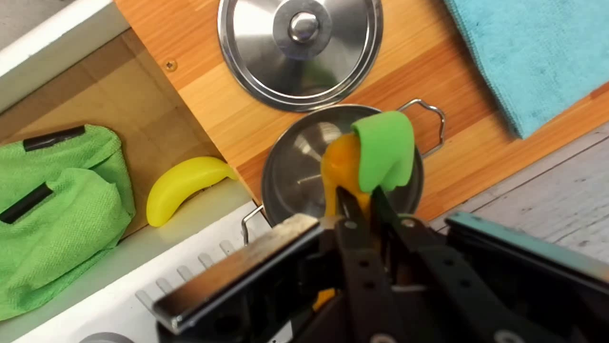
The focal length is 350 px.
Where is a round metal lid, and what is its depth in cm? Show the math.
Location: (301, 44)
Opposite edges: (223, 55), (376, 55)
Size in pixels = 376 - 223 = 153 px
True size ≈ 9.3 cm
Distance = focal length * true size / size in pixels = 350 * 9.3 / 153 = 21.3 cm
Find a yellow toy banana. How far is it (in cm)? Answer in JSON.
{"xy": [200, 172], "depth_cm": 30.8}
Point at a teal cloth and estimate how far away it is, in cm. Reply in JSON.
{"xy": [538, 41], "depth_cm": 21.1}
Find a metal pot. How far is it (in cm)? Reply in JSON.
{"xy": [292, 187], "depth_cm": 22.4}
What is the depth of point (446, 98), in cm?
23.0
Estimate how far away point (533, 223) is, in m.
0.206
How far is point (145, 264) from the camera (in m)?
0.255
